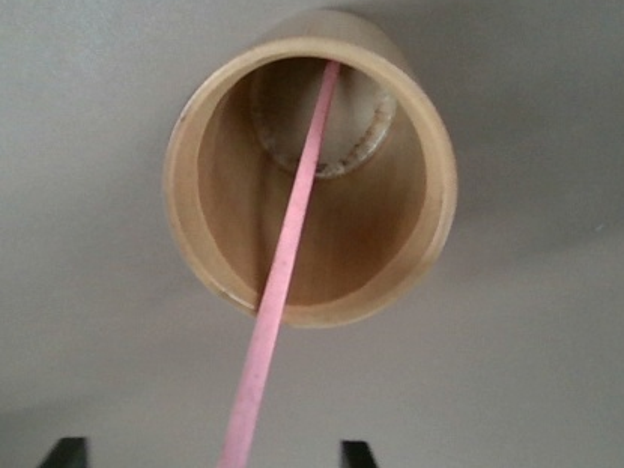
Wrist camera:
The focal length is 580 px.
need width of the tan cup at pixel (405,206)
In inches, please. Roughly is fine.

Probably around 3 in.

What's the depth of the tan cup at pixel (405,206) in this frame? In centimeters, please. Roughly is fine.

19 cm, roughly.

